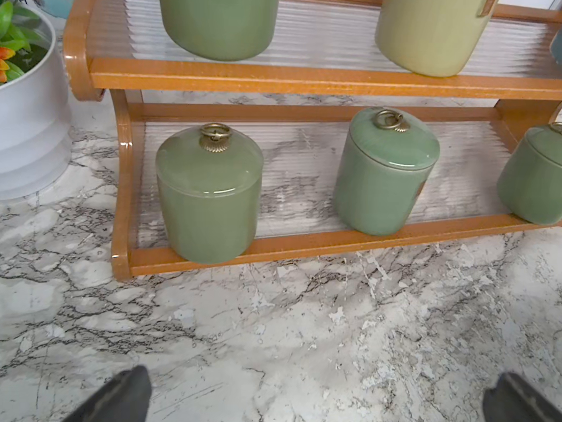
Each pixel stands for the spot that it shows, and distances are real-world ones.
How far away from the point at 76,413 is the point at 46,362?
231 millimetres

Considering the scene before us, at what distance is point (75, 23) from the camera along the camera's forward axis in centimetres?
20.0

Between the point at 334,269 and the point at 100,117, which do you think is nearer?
the point at 334,269

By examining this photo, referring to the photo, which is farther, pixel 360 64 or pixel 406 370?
pixel 406 370

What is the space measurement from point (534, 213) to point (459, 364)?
0.172 metres

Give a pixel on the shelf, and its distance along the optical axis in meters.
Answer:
(351, 79), 0.236 meters

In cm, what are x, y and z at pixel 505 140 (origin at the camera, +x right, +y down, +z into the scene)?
(30.3, -8.8, 45.2)

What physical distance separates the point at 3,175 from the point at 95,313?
12.6 cm

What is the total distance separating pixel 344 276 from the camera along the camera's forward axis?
33.4 cm

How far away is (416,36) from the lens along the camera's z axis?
23.6cm

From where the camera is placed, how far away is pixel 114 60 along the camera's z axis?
8.35 inches

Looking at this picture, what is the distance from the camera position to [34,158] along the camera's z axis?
1.007 feet

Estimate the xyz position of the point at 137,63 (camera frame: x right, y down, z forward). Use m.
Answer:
(-0.083, -0.082, 0.214)

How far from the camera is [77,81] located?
0.200 m

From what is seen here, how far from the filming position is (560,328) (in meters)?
0.331

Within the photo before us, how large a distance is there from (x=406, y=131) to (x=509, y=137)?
261 mm

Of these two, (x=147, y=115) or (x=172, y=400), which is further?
(x=147, y=115)

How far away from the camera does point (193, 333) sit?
29.3 cm
